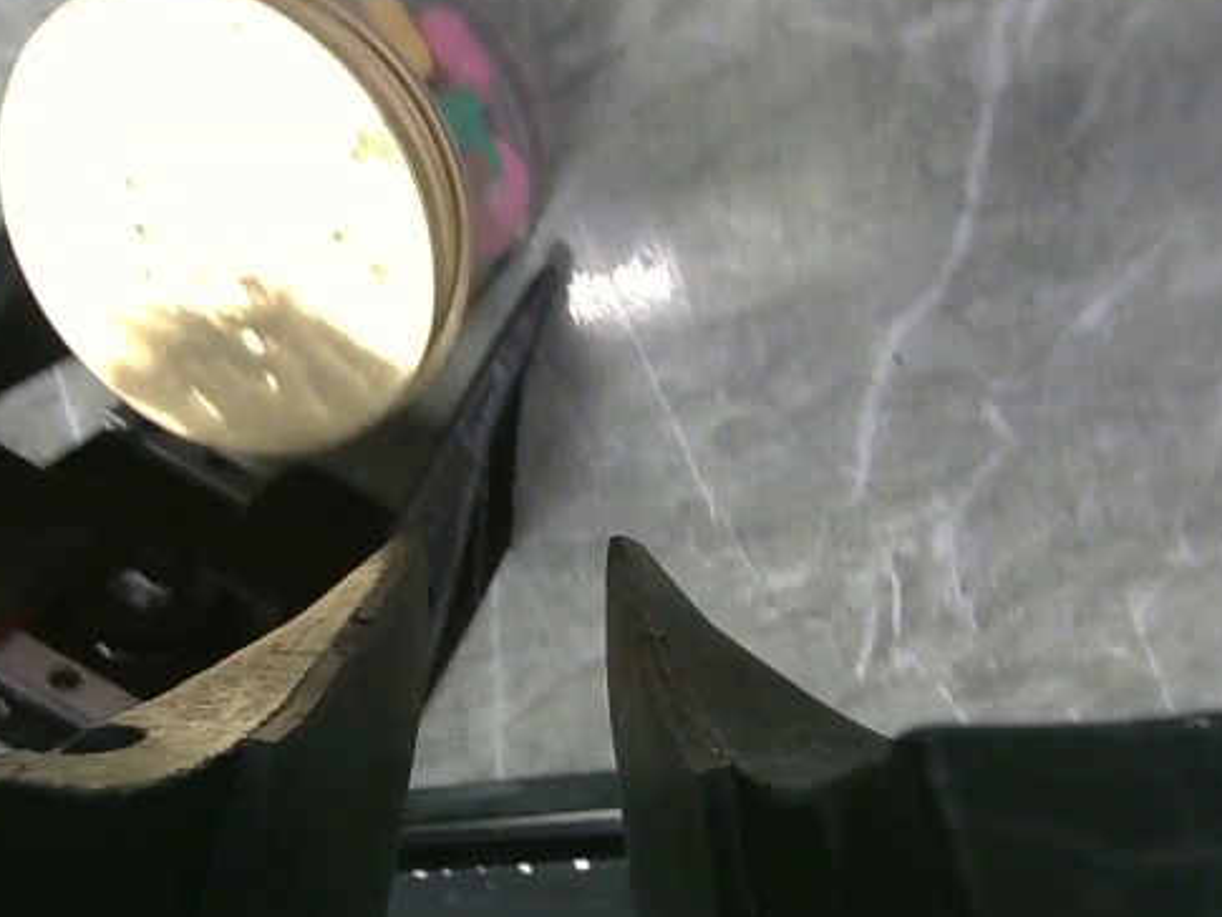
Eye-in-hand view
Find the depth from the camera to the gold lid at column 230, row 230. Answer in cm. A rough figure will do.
approx. 17 cm
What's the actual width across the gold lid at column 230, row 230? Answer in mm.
approx. 82 mm
